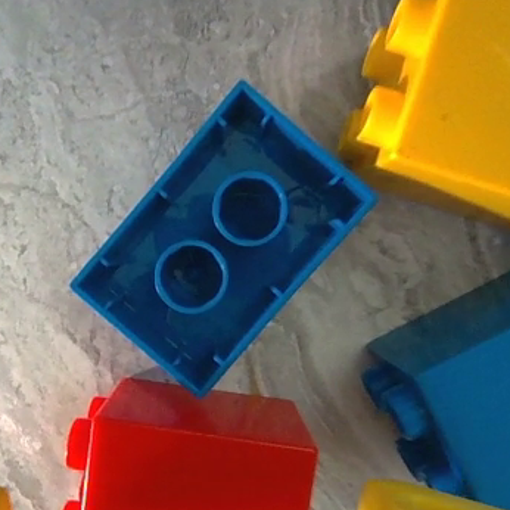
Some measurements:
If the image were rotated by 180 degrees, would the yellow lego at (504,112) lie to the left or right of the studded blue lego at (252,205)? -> left
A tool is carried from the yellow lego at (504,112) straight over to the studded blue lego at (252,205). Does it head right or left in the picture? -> left
